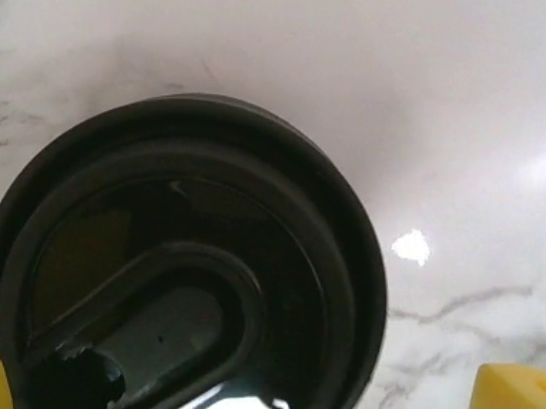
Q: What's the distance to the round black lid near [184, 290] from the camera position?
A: 0.114 m
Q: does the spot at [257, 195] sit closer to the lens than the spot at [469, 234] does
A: yes
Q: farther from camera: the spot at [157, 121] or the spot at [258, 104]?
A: the spot at [258, 104]
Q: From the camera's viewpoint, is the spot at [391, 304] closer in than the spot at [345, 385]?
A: no
